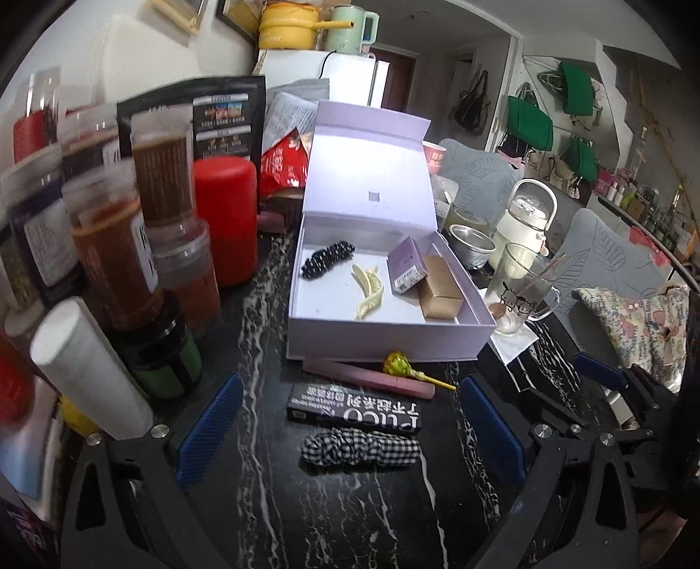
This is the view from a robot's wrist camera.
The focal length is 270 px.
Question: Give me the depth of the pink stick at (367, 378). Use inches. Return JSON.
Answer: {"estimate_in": 9.6}

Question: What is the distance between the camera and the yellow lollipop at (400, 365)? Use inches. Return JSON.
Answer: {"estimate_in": 9.8}

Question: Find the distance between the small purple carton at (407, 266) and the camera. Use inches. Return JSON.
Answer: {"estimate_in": 14.0}

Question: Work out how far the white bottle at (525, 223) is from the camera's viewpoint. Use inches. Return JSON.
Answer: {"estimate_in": 15.2}

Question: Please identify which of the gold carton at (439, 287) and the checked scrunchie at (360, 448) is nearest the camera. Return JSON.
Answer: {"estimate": "checked scrunchie"}

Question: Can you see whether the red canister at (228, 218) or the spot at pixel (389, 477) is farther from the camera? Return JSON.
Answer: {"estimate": "red canister at (228, 218)"}

